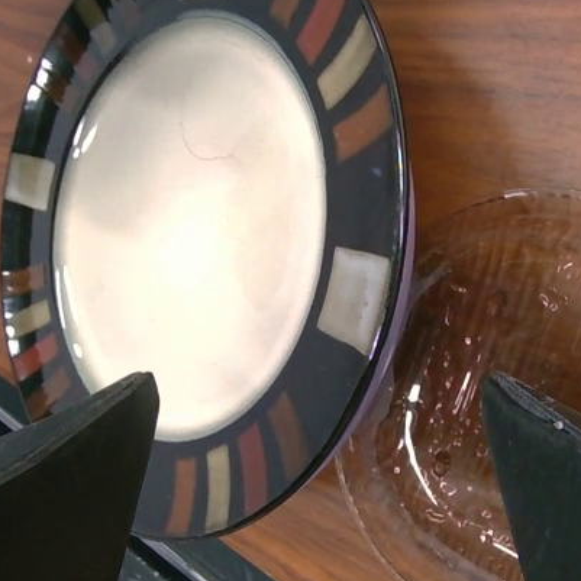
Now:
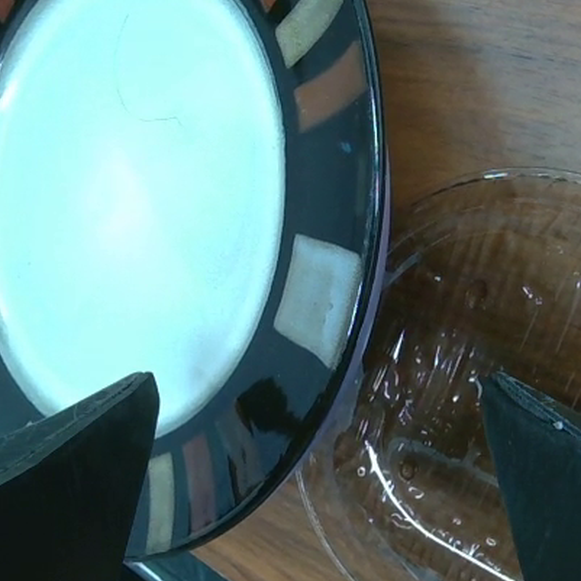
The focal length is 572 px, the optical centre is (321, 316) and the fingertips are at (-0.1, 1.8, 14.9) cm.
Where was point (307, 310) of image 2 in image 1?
[346, 310]
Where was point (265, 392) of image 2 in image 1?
[310, 383]
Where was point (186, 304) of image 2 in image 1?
[240, 315]
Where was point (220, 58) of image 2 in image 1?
[271, 106]
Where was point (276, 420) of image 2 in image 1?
[320, 408]
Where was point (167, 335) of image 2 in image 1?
[224, 343]
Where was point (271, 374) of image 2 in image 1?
[316, 367]
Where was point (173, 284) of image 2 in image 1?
[229, 298]
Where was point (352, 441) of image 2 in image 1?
[389, 441]
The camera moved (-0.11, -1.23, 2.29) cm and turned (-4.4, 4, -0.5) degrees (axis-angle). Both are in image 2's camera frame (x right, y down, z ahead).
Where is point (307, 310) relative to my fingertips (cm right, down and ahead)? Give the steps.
In image 1: (346, 310)
Lens distortion: small
Corrected for the turn = (346, 310) rotated by (4.4, -4, 0.5) degrees = (306, 266)
Parallax in y = 266 - 310 = -44 px
Pixels from centre = 266 - 316 = -50 px
Depth = (focal length * move down - pixels from centre * move ahead) / parallax = (572 * (-1.23) - (-50) * 2.29) / (-44) = (-703.56 - (-114.5)) / (-44) = -589.06 / (-44) = 13.4 cm
Right of the camera = (x - centre x) * depth / focal length = (307 - 321) * 13.4 / 572 = -0.3 cm
Down from the camera = (y - centre y) * depth / focal length = (310 - 316) * 13.4 / 572 = -0.1 cm
Offset = (right, down, depth) - fingertips = (-0.3, -0.1, 13.4) - (-0.1, 1.8, 14.9) = (-0.2, -1.9, -1.5) cm
Is that point where the fingertips would close? no
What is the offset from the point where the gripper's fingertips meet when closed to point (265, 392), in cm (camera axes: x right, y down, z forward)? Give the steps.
In image 1: (310, 383)
Lens distortion: small
Corrected for the turn = (310, 383) rotated by (4.4, -4, 0.5) degrees = (270, 339)
Parallax in y = 339 - 392 = -53 px
Pixels from centre = 339 - 316 = 23 px
Depth = (focal length * move down - pixels from centre * move ahead) / parallax = (572 * (-1.23) - 23 * 2.29) / (-53) = (-703.56 - 52.67) / (-53) = -756.23 / (-53) = 14.3 cm
Right of the camera = (x - centre x) * depth / focal length = (265 - 321) * 14.3 / 572 = -1.4 cm
Down from the camera = (y - centre y) * depth / focal length = (392 - 316) * 14.3 / 572 = 1.9 cm
Offset = (right, down, depth) - fingertips = (-1.4, 1.9, 14.3) - (-0.1, 1.8, 14.9) = (-1.3, 0.1, -0.6) cm
Is that point where the fingertips would close? yes
